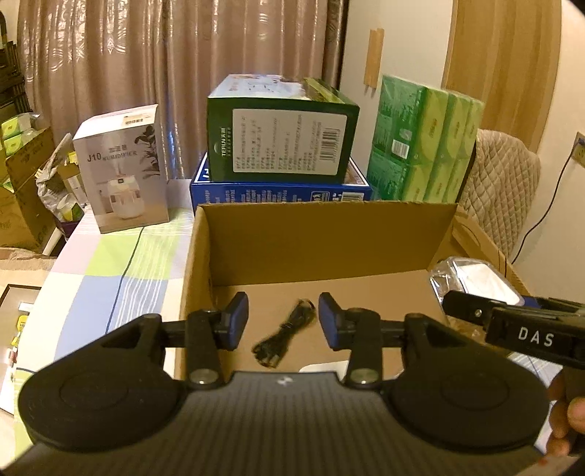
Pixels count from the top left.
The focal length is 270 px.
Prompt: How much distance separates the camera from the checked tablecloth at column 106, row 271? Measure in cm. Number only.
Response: 33.8

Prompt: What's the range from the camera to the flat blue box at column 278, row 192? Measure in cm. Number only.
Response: 39.4

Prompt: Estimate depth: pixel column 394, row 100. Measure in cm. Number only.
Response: 36.9

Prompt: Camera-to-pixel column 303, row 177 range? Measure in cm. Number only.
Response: 38.5

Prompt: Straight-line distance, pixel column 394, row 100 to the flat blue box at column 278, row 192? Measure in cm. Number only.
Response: 23.6

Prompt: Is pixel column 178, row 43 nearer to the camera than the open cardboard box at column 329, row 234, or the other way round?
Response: open cardboard box at column 329, row 234

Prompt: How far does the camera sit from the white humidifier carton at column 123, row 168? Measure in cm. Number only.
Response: 34.9

